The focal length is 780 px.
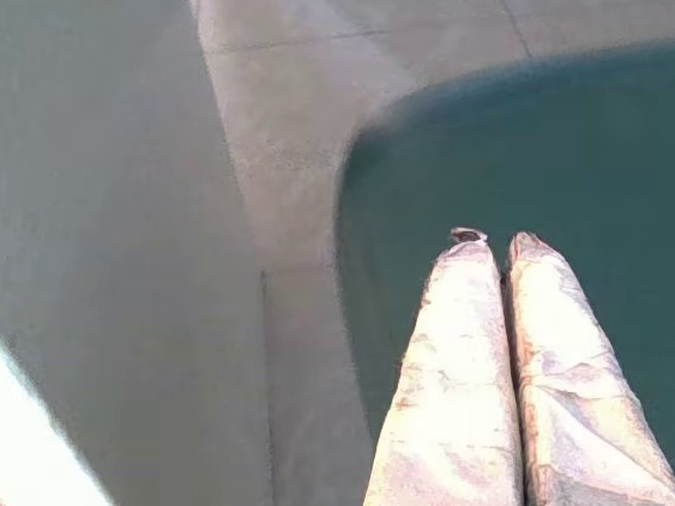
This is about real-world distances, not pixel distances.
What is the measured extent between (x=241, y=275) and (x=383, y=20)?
34.34 inches

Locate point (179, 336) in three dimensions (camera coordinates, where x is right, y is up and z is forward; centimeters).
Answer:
(-10.8, -5.9, 56.3)

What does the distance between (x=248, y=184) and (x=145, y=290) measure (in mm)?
814

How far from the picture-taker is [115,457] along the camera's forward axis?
37.8cm

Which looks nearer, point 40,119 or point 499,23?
point 40,119

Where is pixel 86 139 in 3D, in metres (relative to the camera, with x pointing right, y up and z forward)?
(-0.124, 0.056, 0.414)

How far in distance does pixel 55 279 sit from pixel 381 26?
1374 millimetres

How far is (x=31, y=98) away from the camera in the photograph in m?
0.342

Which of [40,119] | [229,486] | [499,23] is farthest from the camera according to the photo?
[499,23]

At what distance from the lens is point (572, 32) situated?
1.538 m

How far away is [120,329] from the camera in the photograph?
16.56 inches

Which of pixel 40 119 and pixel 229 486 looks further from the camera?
pixel 229 486

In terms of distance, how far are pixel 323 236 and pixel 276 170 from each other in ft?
0.608

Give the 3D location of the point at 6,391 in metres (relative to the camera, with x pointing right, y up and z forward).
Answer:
(-0.119, -0.051, 0.297)

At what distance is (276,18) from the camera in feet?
5.503

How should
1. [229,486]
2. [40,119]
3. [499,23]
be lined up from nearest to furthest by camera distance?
[40,119]
[229,486]
[499,23]

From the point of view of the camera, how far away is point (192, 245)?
2.205 feet

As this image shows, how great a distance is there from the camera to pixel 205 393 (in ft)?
2.016

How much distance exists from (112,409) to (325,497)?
540 millimetres

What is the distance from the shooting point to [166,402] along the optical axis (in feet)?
1.619

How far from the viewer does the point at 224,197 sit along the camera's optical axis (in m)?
0.903

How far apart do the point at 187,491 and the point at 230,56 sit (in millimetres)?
1198
